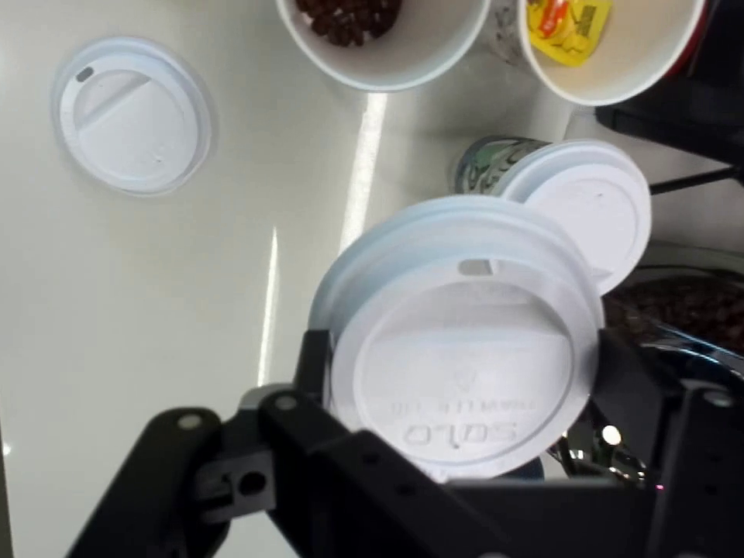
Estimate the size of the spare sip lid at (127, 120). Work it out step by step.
True size ≈ 8.4 cm
Opposite edges: (86, 171), (178, 60)
Size in the image = √((178 - 86)² + (171 - 60)²) = 144 px
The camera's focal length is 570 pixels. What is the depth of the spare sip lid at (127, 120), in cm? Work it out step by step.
Distance = focal length · true size / size in the image = 570 · 8.4 / 144 = 33.2 cm
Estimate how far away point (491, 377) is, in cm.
16.0
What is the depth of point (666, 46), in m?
0.279
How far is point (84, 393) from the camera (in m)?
0.421
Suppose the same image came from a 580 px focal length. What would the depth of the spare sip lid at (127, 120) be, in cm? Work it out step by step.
Distance = focal length · true size / size in the image = 580 · 8.4 / 144 = 33.8 cm
